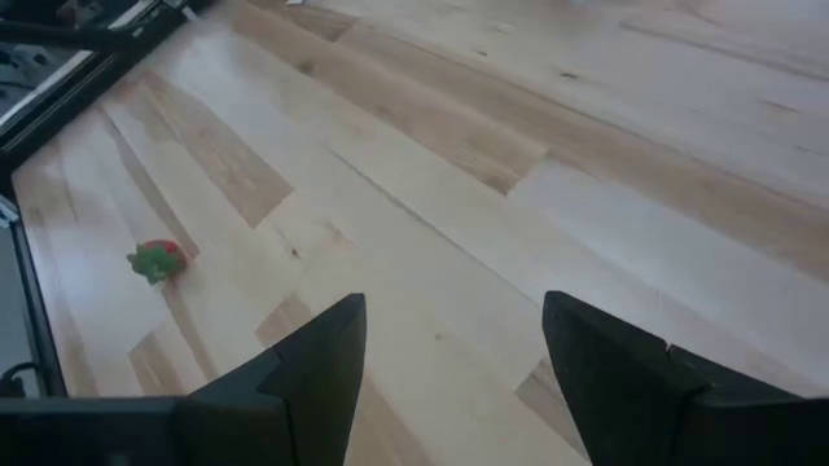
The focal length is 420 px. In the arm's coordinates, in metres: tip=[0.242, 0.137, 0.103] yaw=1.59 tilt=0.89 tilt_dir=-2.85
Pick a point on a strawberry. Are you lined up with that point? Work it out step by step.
Strawberry: at (159, 259)
Where the gripper would land, going straight down: (516, 382)
Error right in the picture ~ -0.258 m
Error up in the picture ~ 0.098 m
Picture right, in the arm's axes = (cos(yaw), sin(yaw)) = (cos(1.59), sin(1.59)) = (-0.019, 1.000)
Picture up, in the arm's axes = (-sin(yaw), cos(yaw)) = (-1.000, -0.019)
Move = error right * picture right + error up * picture up = -0.258 * (-0.019, 1.000) + 0.098 * (-1.000, -0.019) = (-0.093, -0.260) m
New position = tip + move = (0.242, 0.137) + (-0.093, -0.260) = (0.149, -0.123) m
Distance to move = sqrt((-0.093)**2 + (-0.260)**2) = 0.276 m
Lined up (within 0.02 m)? 0.276 >= 0.02, so no
